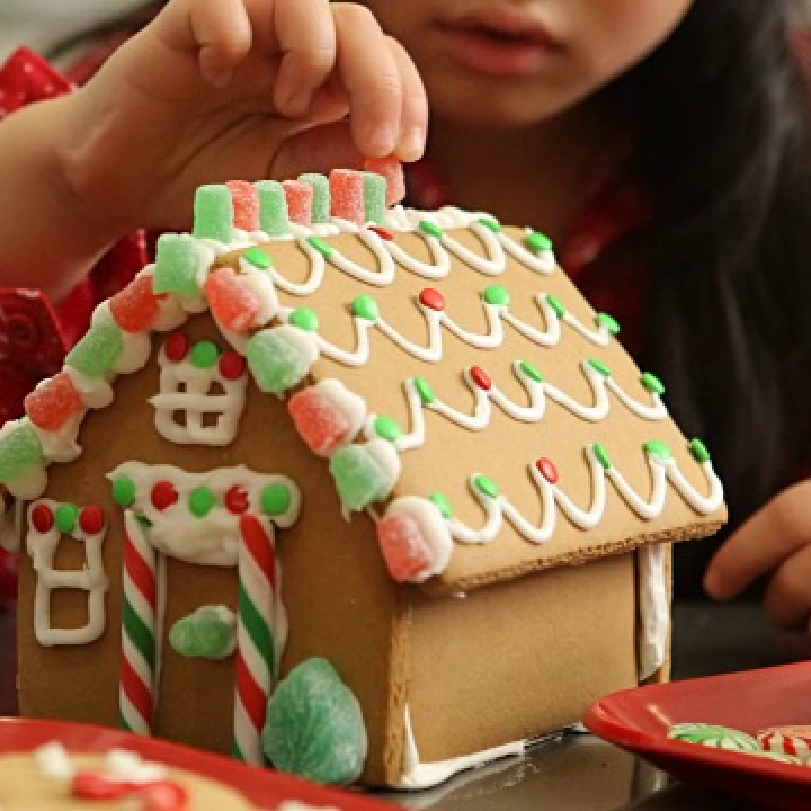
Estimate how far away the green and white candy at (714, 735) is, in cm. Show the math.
Opposite edges: (668, 729), (760, 745)
Actual size ≈ 3.3 cm
Size in the image = √((760 - 668)² + (745 - 729)²) = 93 px
Focal length ≈ 2030 px
Depth = focal length × actual size / size in the image = 2030 × 3.3 / 93 = 72.0 cm
